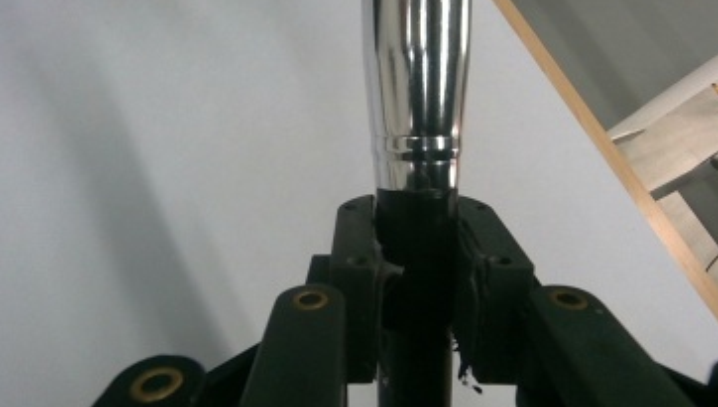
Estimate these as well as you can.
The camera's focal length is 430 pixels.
Point (74, 18) sits 0.187 meters from the camera.
The distance of point (74, 18) from point (502, 48) is about 0.318 meters.
The distance from the camera to the shiny tapered metal shaft at (419, 66) is 0.081 meters.
The range from the camera to point (445, 42) is 0.081 meters.
Taking depth into account, the shiny tapered metal shaft at (419, 66) and point (550, 368) are 0.056 meters apart.
